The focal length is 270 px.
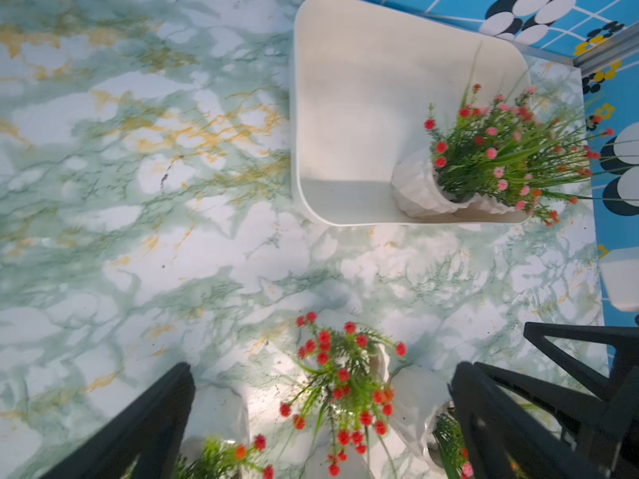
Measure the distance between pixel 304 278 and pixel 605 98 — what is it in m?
0.748

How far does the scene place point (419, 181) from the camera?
13.54 inches

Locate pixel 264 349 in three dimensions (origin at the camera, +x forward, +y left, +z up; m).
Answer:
(0.343, 0.068, -0.128)

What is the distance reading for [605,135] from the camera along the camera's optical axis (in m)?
0.575

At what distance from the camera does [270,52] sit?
0.349 meters

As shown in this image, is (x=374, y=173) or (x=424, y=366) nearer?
(x=374, y=173)

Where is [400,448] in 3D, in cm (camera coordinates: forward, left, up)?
(40.4, -11.7, -28.3)

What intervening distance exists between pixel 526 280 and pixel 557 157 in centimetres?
27.4

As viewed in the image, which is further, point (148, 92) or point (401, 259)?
point (401, 259)

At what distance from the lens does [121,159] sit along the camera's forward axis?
294 mm

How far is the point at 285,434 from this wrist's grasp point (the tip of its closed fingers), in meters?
0.315

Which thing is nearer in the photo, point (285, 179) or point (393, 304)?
point (285, 179)

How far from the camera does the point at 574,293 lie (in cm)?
53.5

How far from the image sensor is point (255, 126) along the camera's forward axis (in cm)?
34.2

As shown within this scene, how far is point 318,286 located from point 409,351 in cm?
17.4

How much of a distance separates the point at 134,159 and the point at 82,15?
157 mm

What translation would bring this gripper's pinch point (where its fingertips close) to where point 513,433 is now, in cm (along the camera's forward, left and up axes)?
(-2.7, -5.0, 0.0)

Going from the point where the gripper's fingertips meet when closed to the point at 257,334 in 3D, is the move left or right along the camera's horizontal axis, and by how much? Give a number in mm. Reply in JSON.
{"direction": "left", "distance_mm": 76}

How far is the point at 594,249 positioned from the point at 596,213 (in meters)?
0.093

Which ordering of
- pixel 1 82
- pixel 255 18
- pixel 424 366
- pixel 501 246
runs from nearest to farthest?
pixel 1 82
pixel 255 18
pixel 424 366
pixel 501 246

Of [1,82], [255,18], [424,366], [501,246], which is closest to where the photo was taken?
[1,82]

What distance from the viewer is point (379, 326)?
397 mm

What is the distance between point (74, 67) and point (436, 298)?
0.544 m

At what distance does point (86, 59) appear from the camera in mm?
284

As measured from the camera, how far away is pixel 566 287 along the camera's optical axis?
52.8 cm

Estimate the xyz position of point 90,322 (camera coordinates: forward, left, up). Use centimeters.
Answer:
(28.5, 24.2, -8.1)

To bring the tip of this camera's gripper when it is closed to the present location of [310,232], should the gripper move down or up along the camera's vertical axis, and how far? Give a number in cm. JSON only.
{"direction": "up", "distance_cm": 5.5}
